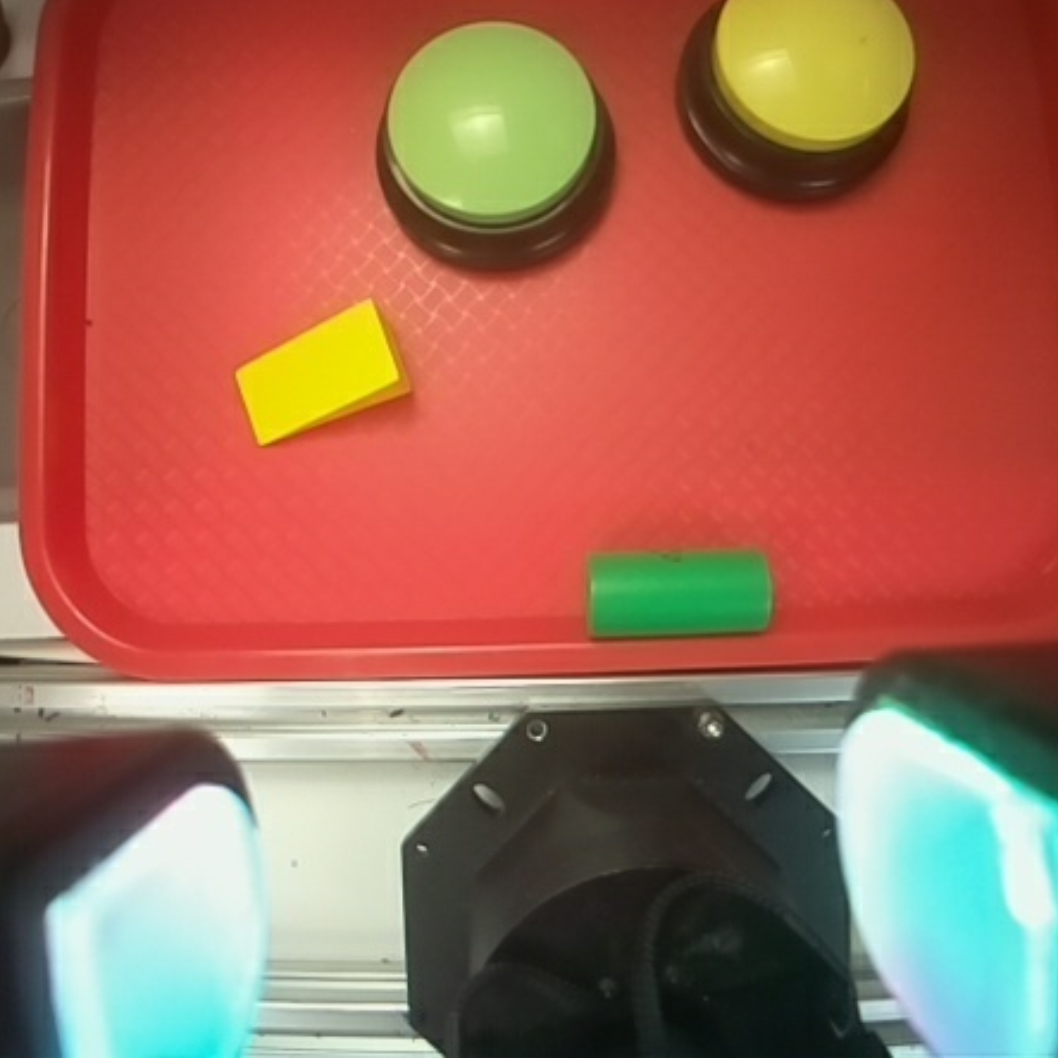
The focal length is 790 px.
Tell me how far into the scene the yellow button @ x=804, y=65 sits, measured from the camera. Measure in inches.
About 10.3 in.

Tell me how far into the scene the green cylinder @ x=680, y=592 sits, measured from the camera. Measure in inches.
About 10.5 in.

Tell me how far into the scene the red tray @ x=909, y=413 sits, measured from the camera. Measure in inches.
About 11.7 in.

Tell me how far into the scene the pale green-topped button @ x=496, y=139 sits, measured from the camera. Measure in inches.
About 10.2 in.

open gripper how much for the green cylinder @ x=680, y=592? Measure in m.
About 0.029 m.

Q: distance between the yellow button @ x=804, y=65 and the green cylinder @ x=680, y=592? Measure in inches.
About 7.3 in.

